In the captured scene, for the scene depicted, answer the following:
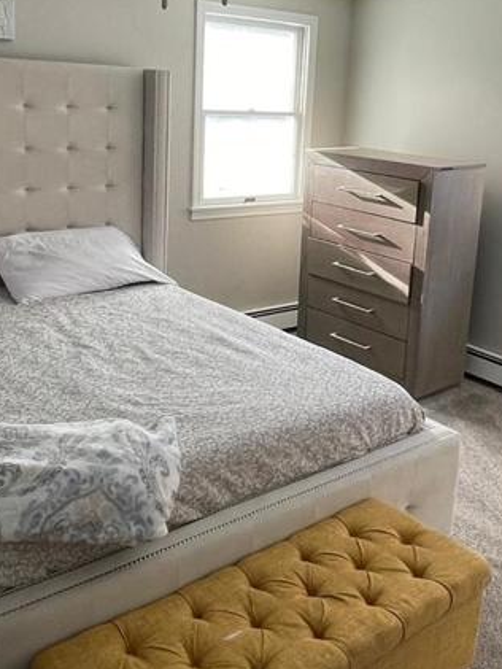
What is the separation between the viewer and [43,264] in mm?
3232

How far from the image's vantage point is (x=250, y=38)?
421 centimetres

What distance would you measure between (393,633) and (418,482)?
72 centimetres

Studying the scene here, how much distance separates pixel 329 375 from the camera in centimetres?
243

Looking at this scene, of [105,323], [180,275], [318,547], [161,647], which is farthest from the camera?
[180,275]

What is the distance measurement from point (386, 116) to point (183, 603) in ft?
11.5

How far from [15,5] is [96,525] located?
2591 millimetres

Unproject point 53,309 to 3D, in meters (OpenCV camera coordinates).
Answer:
(-0.80, -0.11, 3.03)

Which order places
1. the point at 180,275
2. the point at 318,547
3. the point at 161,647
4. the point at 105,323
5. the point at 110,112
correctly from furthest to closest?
the point at 180,275 > the point at 110,112 > the point at 105,323 > the point at 318,547 > the point at 161,647

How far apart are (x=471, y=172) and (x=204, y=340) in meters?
1.83

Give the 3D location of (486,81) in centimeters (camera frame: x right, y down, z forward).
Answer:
(128, -137, 390)

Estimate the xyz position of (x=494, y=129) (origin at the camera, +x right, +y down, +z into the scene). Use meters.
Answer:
(1.32, -1.11, 3.92)

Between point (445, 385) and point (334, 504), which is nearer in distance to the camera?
point (334, 504)

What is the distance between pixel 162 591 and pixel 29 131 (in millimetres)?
2293

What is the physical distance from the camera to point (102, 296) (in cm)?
321

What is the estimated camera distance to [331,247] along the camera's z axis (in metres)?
4.13

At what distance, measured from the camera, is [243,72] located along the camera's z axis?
4.24 meters

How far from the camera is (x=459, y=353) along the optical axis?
404 centimetres

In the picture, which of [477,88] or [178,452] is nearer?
[178,452]

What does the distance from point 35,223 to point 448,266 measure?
2043mm

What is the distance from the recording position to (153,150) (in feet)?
12.1

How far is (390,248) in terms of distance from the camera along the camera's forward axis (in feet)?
12.4
